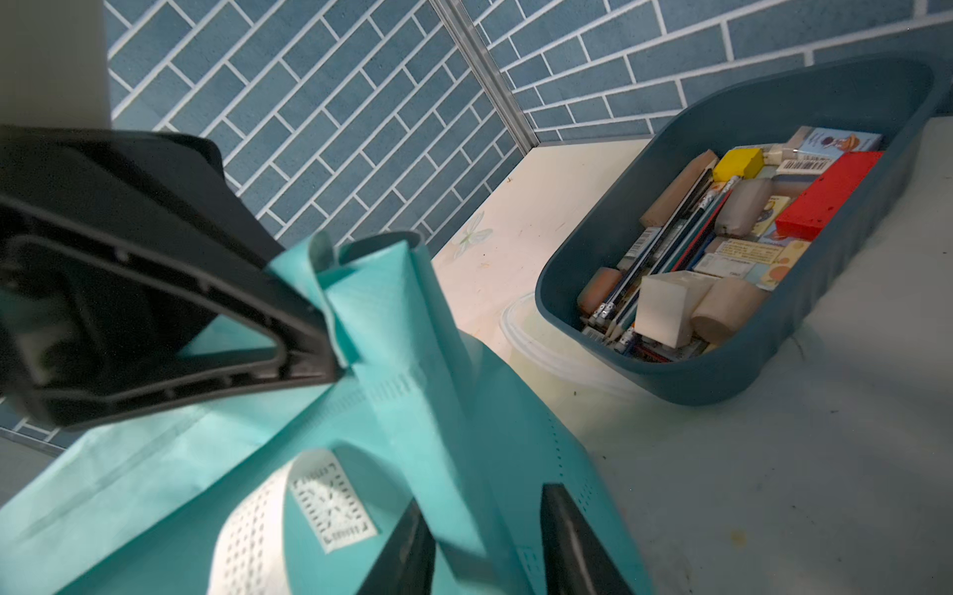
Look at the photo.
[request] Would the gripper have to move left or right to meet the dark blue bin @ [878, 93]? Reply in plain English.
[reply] The dark blue bin lies to the gripper's right.
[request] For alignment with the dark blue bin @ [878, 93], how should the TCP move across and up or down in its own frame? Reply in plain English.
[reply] To center the dark blue bin @ [878, 93] on the tool axis, the gripper moves 0.267 meters to the right and 0.109 meters up.
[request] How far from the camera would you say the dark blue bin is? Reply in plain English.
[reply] The dark blue bin sits 0.226 meters from the camera.
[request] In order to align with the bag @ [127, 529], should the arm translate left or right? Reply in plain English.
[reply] To line up with the bag, the gripper must shift left.
